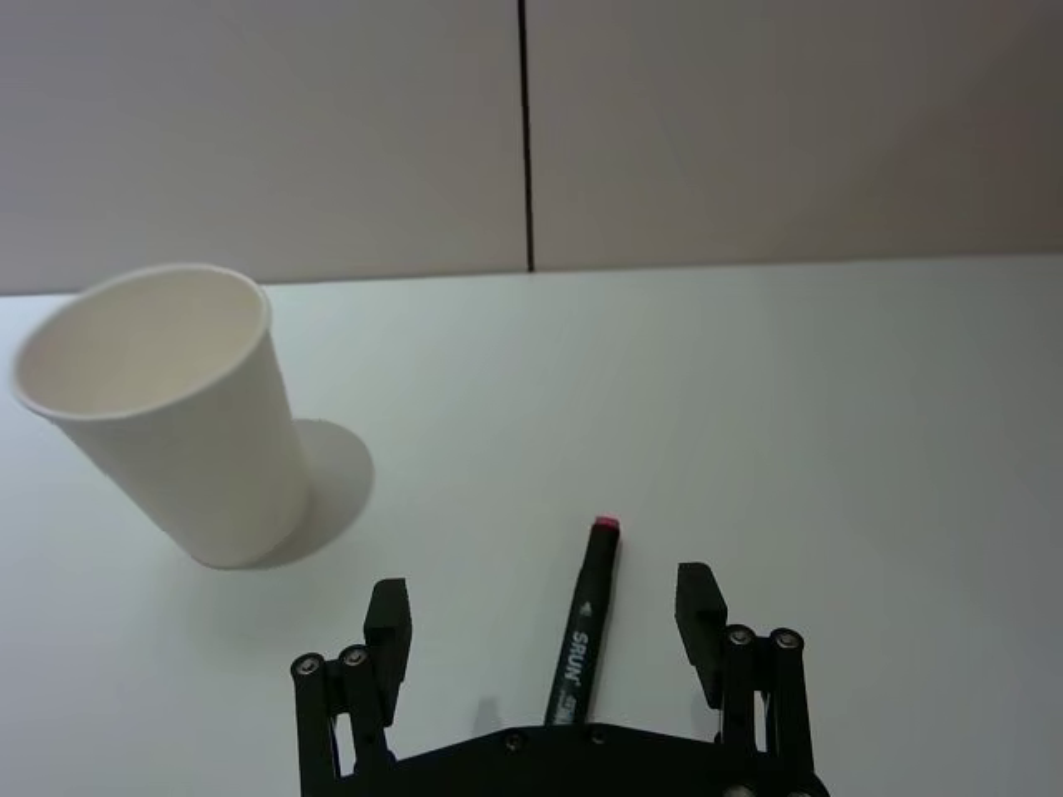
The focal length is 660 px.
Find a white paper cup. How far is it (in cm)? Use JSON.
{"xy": [176, 414], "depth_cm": 23.0}
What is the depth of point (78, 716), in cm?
26.5
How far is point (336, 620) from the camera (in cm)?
28.9
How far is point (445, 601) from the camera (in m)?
0.294
